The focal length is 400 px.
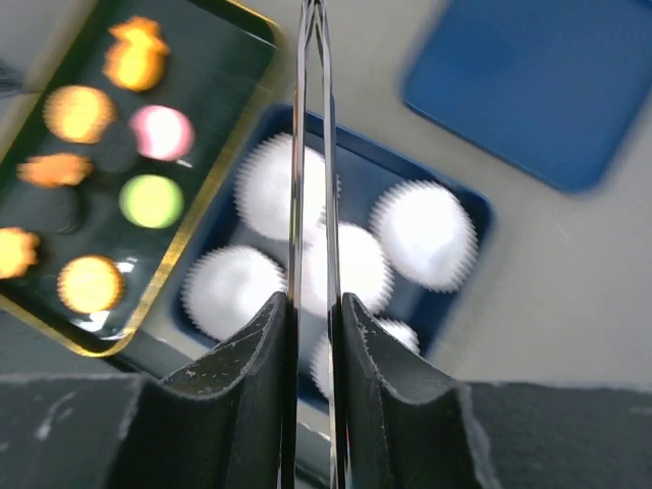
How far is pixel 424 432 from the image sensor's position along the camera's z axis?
35 mm

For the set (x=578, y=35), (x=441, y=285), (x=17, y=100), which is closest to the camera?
(x=441, y=285)

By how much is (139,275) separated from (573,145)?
380mm

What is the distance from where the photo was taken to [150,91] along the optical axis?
1.146 ft

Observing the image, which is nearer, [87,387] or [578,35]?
[87,387]

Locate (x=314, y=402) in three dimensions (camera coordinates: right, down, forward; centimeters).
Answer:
(-0.8, 11.3, 29.0)

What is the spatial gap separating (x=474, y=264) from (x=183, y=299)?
0.730ft

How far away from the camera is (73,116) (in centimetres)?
34.1

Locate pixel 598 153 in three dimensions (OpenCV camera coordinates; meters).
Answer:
(0.222, -0.077, 0.322)

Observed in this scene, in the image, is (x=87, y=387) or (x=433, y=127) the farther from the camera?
(x=433, y=127)

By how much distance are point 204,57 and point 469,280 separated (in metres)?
0.291

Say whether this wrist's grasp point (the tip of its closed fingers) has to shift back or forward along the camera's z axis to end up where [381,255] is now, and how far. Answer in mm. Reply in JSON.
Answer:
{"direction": "forward", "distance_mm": 155}

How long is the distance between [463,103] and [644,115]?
146mm

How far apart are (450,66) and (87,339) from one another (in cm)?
38.6

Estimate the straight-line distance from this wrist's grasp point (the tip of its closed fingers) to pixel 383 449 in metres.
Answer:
0.097

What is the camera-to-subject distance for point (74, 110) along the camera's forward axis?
1.120 feet

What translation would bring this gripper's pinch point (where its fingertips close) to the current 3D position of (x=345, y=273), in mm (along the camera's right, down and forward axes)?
(19, -1, 155)

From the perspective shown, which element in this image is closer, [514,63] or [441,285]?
[441,285]

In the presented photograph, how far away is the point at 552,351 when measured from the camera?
317 millimetres

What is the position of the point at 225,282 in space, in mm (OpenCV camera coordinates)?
(-85, 29, 337)

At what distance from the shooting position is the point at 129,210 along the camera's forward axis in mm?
338

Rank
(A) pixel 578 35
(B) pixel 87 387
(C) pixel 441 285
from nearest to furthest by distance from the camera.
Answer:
(B) pixel 87 387 < (C) pixel 441 285 < (A) pixel 578 35

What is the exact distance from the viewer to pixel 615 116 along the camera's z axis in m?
0.322

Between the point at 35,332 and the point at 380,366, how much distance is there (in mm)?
380

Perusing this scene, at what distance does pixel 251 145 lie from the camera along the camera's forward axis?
29.5 centimetres

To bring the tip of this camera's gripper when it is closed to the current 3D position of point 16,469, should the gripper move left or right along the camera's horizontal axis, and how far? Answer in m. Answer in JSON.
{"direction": "left", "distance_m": 0.019}

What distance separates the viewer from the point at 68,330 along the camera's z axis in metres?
0.339
